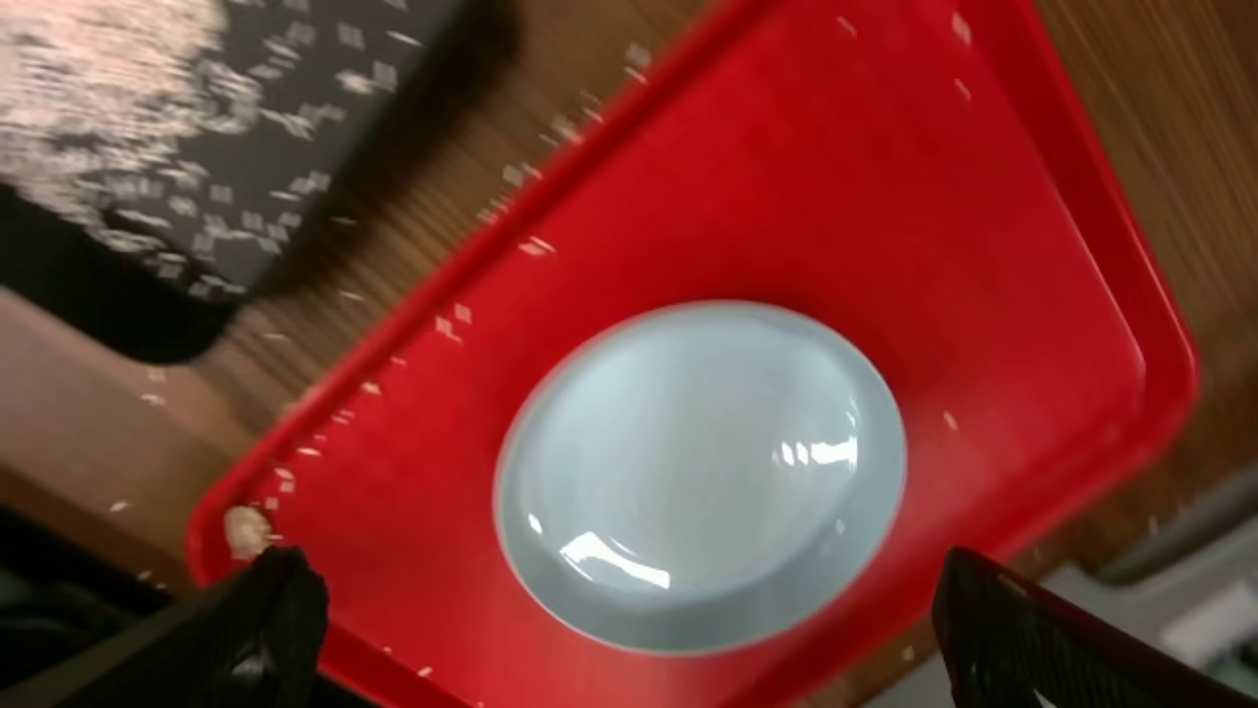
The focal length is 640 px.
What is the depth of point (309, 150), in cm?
23.0
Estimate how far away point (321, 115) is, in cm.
22.6
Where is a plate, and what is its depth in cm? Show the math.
Pixel: (700, 484)
Edge pixels: (503, 543), (896, 412)
Apparent size = √((896 − 503)² + (543 − 412)²) = 414 px
True size ≈ 19.1 cm
Depth = focal length × true size ÷ apparent size = 640 × 19.1 ÷ 414 = 29.5 cm
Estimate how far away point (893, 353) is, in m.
0.290
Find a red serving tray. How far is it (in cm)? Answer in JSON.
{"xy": [846, 174], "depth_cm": 25.6}
